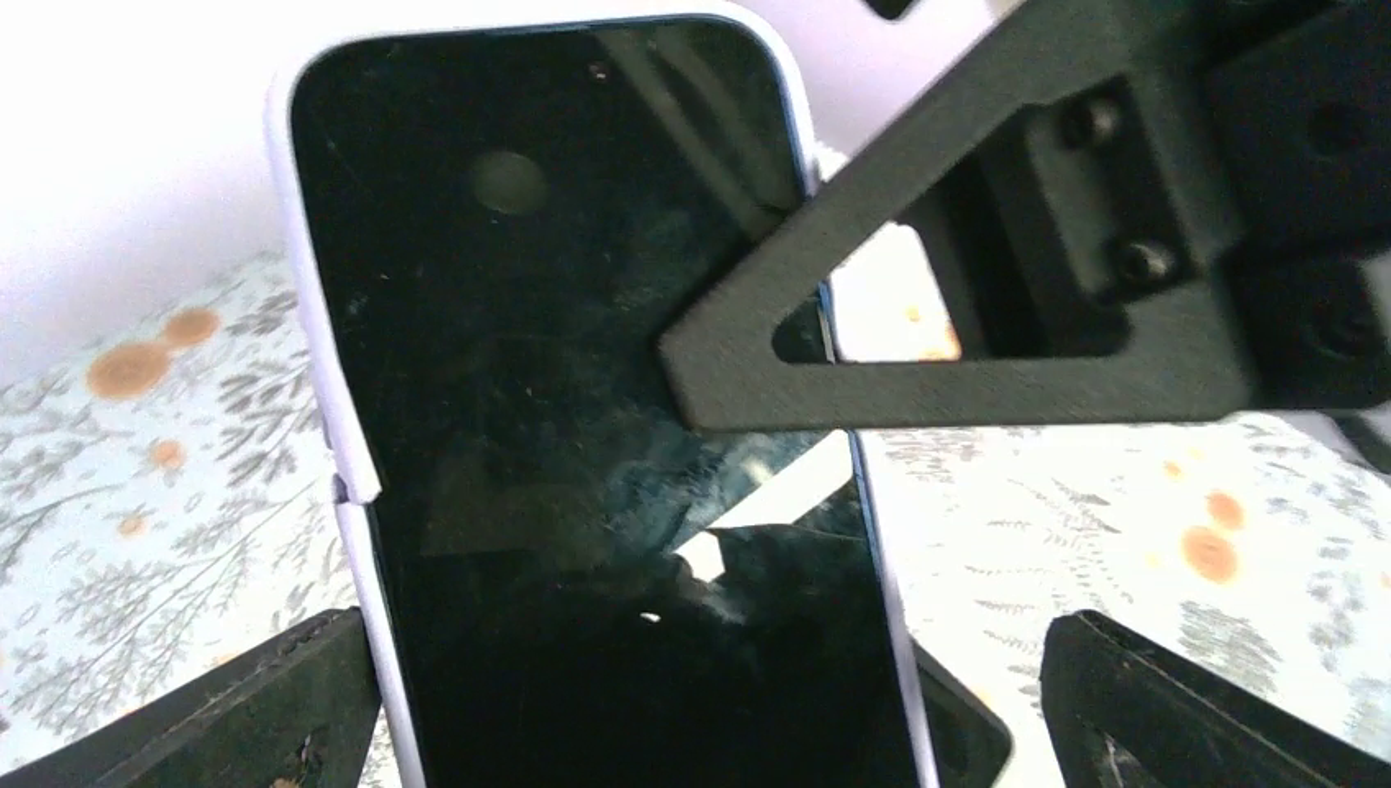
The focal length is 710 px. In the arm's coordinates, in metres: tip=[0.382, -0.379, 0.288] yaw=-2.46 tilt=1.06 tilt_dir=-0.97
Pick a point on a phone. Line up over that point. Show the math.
Phone: at (625, 573)
Going straight down, the gripper lands at: (706, 661)
Gap right in the picture ≈ -0.012 m
Gap up in the picture ≈ 0.010 m
Picture right, in the arm's axes = (cos(yaw), sin(yaw)) = (cos(-2.46), sin(-2.46)) = (-0.777, -0.630)
Picture up, in the arm's axes = (-sin(yaw), cos(yaw)) = (0.630, -0.777)
Move = gap right × picture right + gap up × picture up = -0.012 × (-0.777, -0.630) + 0.010 × (0.630, -0.777) = (0.016, 0.000) m
New position = tip + move = (0.382, -0.379) + (0.016, 0.000) = (0.398, -0.379) m
Distance to move = √(0.016² + 0.000²) = 0.016 m
Lined up to begin with (within 0.02 m)? 0.016 < 0.02, so yes
